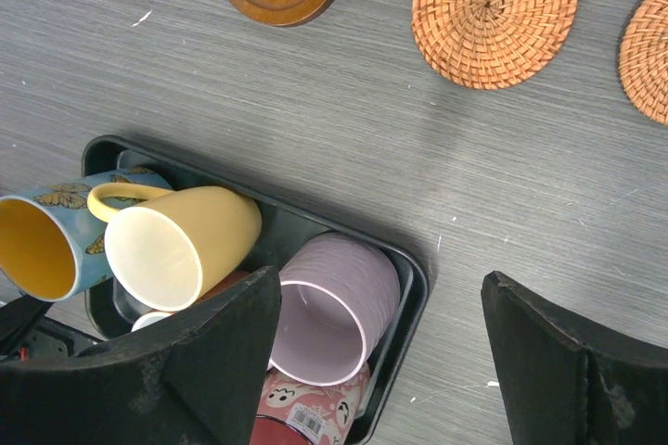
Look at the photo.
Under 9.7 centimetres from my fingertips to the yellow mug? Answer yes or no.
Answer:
No
